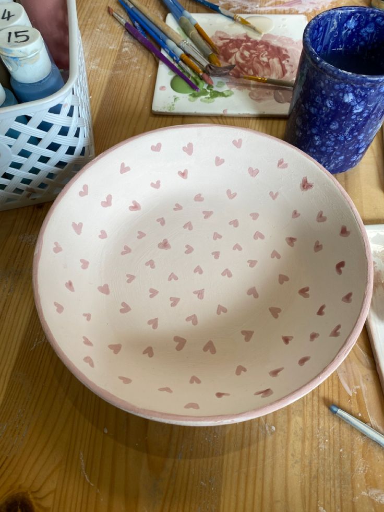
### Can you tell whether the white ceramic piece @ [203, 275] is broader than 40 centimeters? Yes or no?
No.

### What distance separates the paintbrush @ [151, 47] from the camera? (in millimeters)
595

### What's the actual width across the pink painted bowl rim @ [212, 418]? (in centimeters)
21.0

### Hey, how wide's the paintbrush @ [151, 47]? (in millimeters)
7

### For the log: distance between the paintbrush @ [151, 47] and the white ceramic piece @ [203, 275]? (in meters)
0.280

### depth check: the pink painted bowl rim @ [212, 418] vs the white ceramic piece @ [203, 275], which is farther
white ceramic piece

